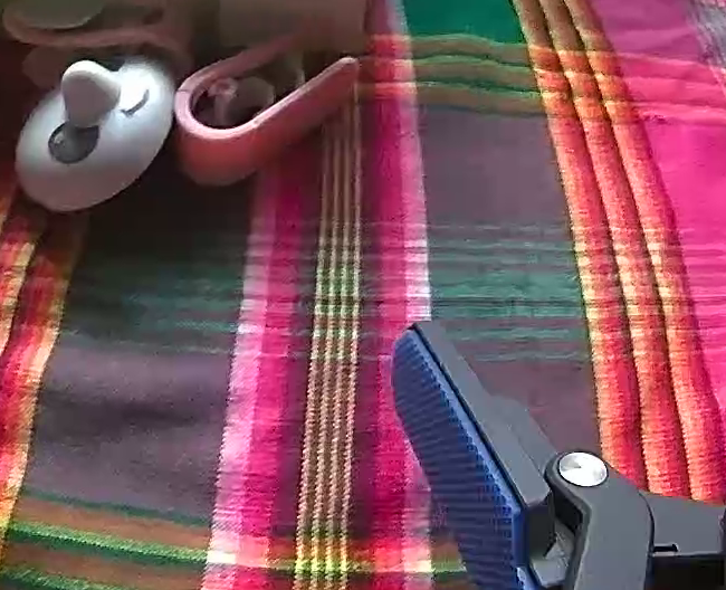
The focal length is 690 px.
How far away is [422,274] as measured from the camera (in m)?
0.148

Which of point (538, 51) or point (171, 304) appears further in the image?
point (538, 51)

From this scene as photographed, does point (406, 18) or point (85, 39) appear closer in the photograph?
point (85, 39)

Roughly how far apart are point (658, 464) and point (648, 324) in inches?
1.26

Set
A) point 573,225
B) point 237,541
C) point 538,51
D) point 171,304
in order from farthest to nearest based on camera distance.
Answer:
point 538,51 → point 573,225 → point 171,304 → point 237,541

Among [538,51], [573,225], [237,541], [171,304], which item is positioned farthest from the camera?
[538,51]

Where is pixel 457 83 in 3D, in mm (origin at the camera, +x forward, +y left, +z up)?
(178, -27, 55)

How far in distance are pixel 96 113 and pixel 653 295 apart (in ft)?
0.434

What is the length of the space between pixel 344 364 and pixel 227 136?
2.09 inches

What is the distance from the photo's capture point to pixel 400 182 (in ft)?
0.523

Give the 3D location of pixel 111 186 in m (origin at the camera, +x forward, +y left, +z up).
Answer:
(0.131, 0.051, 0.022)

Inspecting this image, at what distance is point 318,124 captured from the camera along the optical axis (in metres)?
0.165

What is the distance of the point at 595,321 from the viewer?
14.7 centimetres

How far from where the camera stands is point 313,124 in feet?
0.521

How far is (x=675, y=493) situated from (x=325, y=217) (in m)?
0.099

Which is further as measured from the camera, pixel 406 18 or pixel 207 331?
pixel 406 18

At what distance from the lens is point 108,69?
144 millimetres

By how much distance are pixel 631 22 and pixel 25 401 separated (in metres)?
0.206

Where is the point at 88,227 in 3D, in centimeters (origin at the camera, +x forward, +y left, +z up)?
(14.2, 6.0, 1.4)

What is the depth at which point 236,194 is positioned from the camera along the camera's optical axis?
0.152 metres

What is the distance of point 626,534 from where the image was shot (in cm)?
7.5

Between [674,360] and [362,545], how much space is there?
0.079 metres

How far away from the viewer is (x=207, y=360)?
132 millimetres
